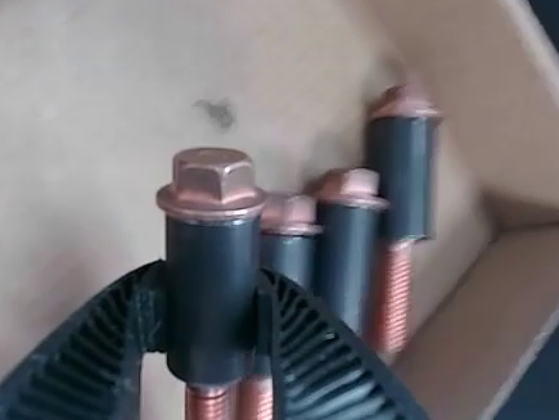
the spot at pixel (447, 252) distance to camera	0.216 meters
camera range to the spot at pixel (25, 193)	0.147 meters
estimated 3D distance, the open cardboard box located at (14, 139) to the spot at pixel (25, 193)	0.014 meters
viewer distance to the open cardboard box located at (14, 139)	0.146 meters
